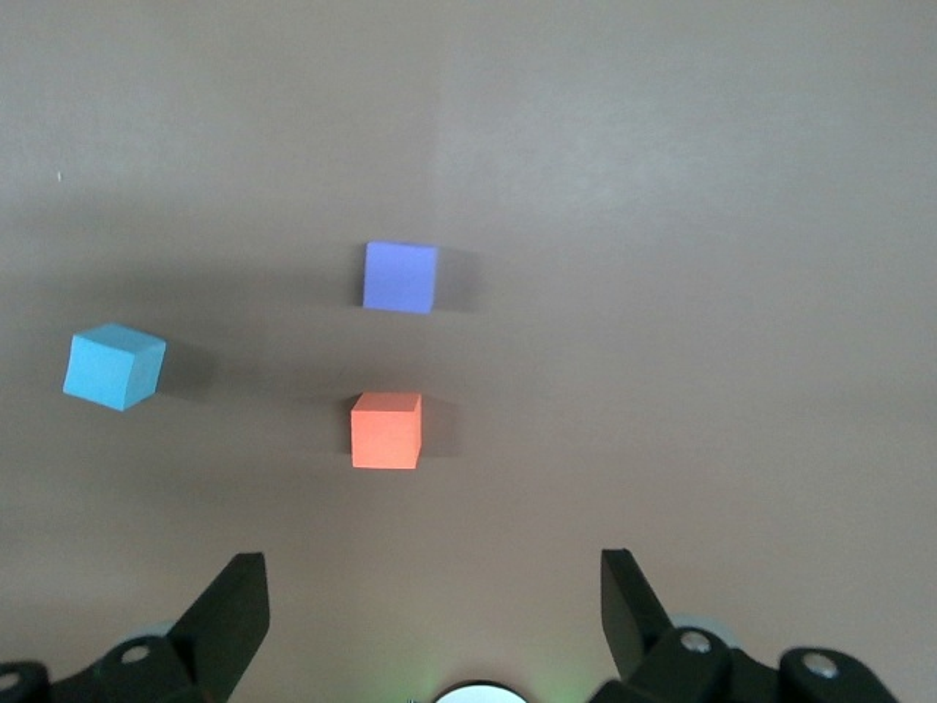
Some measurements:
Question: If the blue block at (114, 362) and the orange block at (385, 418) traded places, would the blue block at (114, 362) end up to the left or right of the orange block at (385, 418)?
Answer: right

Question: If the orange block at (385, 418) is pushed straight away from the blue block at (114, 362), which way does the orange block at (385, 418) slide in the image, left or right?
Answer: right

